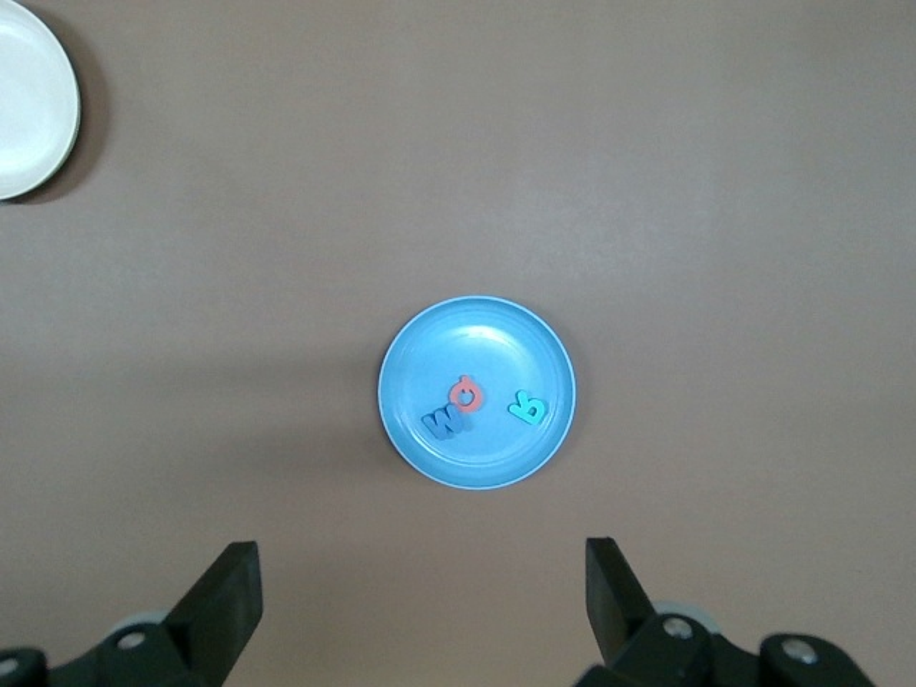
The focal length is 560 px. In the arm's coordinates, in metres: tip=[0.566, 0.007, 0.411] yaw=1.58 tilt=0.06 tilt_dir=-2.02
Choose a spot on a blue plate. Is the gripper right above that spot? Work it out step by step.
Blue plate: at (477, 391)
Spot straight below the gripper: (467, 367)
Gap right in the picture ≈ 0.010 m
Gap up in the picture ≈ -0.024 m
Picture right, in the arm's axes = (cos(yaw), sin(yaw)) = (cos(1.58), sin(1.58)) = (-0.009, 1.000)
Picture up, in the arm's axes = (-sin(yaw), cos(yaw)) = (-1.000, -0.009)
Move = gap right · picture right + gap up · picture up = 0.010 · (-0.009, 1.000) + (-0.024) · (-1.000, -0.009) = (0.024, 0.010) m
New position = tip + move = (0.566, 0.007) + (0.024, 0.010) = (0.590, 0.017) m
Distance to move = √(0.024² + 0.010²) = 0.026 m
Lined up (within 0.02 m)? 0.026 ≥ 0.02, so no
